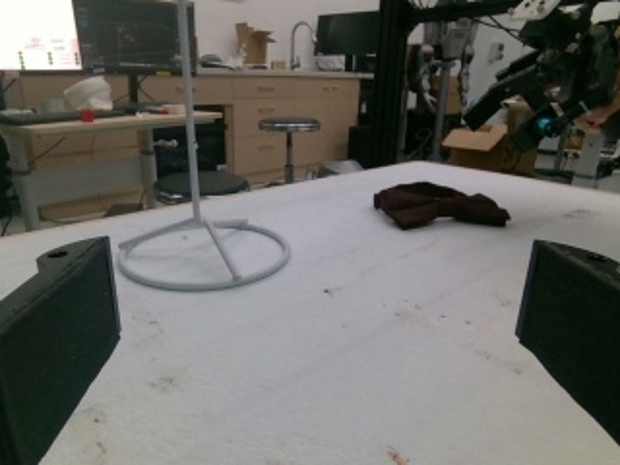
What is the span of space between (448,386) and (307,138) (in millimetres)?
3259

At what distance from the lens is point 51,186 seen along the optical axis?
164.2 centimetres

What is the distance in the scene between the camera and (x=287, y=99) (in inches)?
123.23

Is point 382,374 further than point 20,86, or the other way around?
point 20,86

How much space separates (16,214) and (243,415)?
2.691 meters

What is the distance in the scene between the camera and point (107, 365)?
204 millimetres

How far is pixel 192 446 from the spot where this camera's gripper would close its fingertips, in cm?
10.2

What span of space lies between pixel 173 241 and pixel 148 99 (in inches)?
74.48

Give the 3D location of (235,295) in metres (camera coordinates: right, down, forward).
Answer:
(-0.050, 0.042, 0.279)

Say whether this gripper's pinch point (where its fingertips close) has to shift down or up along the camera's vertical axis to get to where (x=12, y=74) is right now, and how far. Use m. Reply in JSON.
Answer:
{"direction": "up", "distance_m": 0.559}

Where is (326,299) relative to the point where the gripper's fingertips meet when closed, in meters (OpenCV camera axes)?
(0.010, 0.037, 0.165)

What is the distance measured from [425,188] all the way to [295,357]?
0.341m

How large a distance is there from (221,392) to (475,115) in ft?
1.362

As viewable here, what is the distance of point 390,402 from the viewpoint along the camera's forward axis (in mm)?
193

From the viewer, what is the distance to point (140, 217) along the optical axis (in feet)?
1.373

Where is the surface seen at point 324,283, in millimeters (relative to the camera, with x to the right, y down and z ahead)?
(10, 36, 301)

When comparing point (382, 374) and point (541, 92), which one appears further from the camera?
point (541, 92)

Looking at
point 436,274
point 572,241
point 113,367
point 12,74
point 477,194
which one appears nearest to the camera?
point 113,367

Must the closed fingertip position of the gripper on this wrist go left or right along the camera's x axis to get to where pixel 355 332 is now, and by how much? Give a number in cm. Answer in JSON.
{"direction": "right", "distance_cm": 2.6}

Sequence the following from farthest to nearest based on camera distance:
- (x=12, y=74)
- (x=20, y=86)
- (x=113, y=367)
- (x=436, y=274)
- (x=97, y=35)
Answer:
(x=20, y=86) > (x=97, y=35) > (x=12, y=74) > (x=436, y=274) > (x=113, y=367)

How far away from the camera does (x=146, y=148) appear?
1.920m

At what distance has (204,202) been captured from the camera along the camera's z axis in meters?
0.482

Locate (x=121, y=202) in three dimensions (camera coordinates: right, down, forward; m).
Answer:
(-1.103, -0.175, 2.370)

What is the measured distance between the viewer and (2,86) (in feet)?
4.644

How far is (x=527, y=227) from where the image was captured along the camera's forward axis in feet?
1.433

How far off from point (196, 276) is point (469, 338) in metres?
0.184

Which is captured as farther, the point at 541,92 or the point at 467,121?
the point at 467,121
